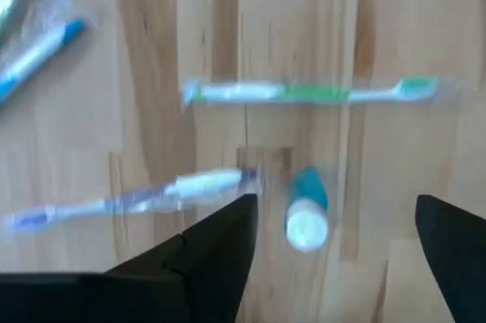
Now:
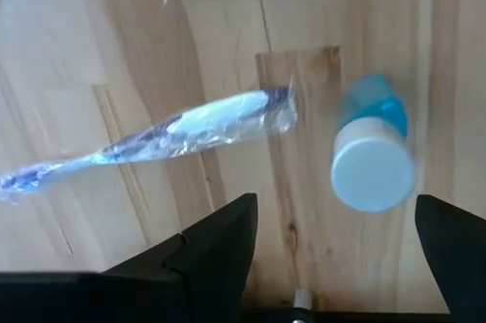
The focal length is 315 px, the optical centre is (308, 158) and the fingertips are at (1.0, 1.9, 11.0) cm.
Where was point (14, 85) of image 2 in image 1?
[41, 144]
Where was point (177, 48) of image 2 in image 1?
[183, 137]
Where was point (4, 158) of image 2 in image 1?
[9, 200]
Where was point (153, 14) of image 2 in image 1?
[170, 114]
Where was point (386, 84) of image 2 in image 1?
[319, 174]
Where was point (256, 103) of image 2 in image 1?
[232, 179]
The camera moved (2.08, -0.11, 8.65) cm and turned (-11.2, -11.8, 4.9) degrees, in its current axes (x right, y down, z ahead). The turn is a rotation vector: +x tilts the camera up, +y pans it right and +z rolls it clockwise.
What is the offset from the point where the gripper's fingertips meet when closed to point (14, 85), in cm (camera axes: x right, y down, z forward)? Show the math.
Same point in image 1: (41, 144)
Lens distortion: small
Without the rotation = (41, 144) rotated by (11.2, 11.8, -4.9) degrees = (131, 105)
Disparity in x = 131 - 14 = 117 px
Pixels from centre = 131 - 308 = -177 px
Depth = (focal length * move right - pixels from centre * move ahead) / disparity = (315 * 2.08 - (-177) * 8.65) / 117 = (655.2 - (-1531.05)) / 117 = 2186.25 / 117 = 18.7 cm
Right of the camera ≈ -17.7 cm
Down from the camera ≈ -4.4 cm
Offset = (right, down, depth) - fingertips = (-17.7, -4.4, 18.7) - (1.0, 1.9, 11.0) = (-18.7, -6.3, 7.7) cm
Is that point where the fingertips would close? no
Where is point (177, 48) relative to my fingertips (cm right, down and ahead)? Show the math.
Same point in image 1: (183, 137)
Lens distortion: small
Without the rotation = (183, 137) rotated by (11.2, 11.8, -4.9) degrees = (247, 84)
Disparity in x = 247 - 177 = 70 px
Pixels from centre = 247 - 308 = -61 px
Depth = (focal length * move right - pixels from centre * move ahead) / disparity = (315 * 2.08 - (-61) * 8.65) / 70 = (655.2 - (-527.65)) / 70 = 1182.85 / 70 = 16.9 cm
Right of the camera = (x - centre x) * depth / focal length = (177 - 308) * 16.9 / 315 = -7.0 cm
Down from the camera = (y - centre y) * depth / focal length = (48 - 158) * 16.9 / 315 = -5.9 cm
Offset = (right, down, depth) - fingertips = (-7.0, -5.9, 16.9) - (1.0, 1.9, 11.0) = (-8.0, -7.8, 5.9) cm
Is that point where the fingertips would close? no
